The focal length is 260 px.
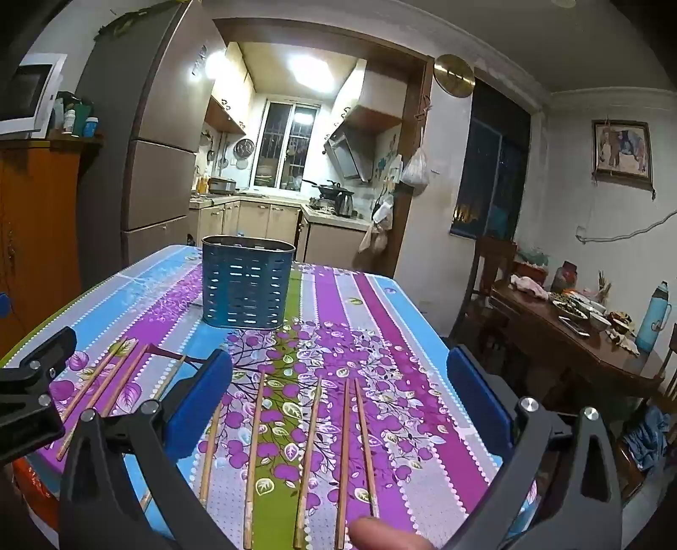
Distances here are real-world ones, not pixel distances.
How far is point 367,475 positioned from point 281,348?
0.242 meters

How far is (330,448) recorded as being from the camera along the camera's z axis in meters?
0.237

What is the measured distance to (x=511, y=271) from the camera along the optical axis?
1.813m

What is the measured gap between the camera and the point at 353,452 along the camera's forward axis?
0.778 feet

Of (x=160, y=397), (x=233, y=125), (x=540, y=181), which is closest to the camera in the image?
(x=160, y=397)

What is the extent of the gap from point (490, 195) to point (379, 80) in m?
1.269

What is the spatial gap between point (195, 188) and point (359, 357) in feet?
9.728

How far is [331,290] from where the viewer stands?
668 millimetres

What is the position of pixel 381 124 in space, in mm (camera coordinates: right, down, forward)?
(351, -1322, 1912)

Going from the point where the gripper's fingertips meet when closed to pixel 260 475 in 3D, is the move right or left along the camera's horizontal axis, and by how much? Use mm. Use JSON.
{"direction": "left", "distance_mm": 77}

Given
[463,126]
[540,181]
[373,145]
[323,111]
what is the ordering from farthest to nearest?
[323,111] > [373,145] > [540,181] > [463,126]

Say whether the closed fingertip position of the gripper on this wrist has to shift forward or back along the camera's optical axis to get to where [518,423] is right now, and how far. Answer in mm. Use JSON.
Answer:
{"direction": "back", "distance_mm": 72}

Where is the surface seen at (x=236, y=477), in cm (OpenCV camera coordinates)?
(-9.7, 18.5, 17.6)

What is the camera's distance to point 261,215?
3116 millimetres

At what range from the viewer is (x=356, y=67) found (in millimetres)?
1752

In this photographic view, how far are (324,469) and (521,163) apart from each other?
2615 mm

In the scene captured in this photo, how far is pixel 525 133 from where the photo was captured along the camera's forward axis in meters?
1.668

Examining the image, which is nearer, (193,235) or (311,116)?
(193,235)

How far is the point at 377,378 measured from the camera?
0.371 meters

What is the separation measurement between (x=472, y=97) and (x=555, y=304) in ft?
5.477

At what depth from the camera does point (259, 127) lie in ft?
10.210

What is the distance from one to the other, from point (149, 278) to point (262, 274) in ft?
1.159

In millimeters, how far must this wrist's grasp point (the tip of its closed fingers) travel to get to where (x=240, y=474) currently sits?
183

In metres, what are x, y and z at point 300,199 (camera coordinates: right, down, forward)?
(-0.548, -1.100, 3.417)

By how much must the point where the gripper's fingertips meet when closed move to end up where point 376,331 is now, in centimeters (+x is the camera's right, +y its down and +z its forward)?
(7.1, 6.6, 38.1)

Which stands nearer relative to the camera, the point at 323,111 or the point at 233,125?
the point at 233,125
